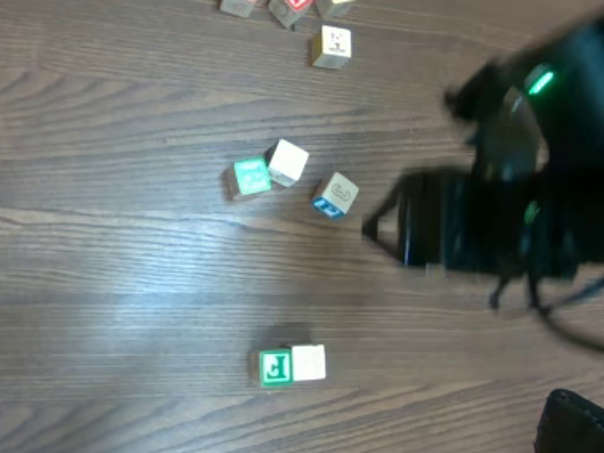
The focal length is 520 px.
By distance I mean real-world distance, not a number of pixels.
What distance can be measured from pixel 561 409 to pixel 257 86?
46.2 centimetres

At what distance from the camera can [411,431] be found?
0.516 meters

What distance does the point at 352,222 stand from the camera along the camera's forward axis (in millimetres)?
527

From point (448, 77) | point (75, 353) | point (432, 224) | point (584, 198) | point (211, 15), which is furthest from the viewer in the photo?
point (448, 77)

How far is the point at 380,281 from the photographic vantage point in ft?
1.732

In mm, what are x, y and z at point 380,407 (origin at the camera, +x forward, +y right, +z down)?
(507, 75, 176)

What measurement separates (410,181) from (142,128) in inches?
9.95

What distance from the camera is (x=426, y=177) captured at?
33.3 cm

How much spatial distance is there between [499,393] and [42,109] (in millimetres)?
530

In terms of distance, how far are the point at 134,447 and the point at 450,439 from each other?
31.1 centimetres

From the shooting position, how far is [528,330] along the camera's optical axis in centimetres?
58.7

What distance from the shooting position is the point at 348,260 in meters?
0.518

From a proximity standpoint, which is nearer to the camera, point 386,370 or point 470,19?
point 386,370

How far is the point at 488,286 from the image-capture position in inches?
22.70

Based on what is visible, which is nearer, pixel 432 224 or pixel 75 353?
pixel 432 224

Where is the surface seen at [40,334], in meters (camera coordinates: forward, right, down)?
(0.404, -0.213, 0.088)

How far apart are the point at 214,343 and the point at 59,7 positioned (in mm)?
333

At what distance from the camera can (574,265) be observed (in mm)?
297

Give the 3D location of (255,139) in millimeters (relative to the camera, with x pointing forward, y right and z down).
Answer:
(501, -46, -84)

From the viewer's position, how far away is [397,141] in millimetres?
562

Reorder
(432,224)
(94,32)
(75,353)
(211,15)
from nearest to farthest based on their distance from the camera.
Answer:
(432,224), (75,353), (94,32), (211,15)

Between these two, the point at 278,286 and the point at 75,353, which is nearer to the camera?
the point at 75,353

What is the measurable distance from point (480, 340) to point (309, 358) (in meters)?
0.211
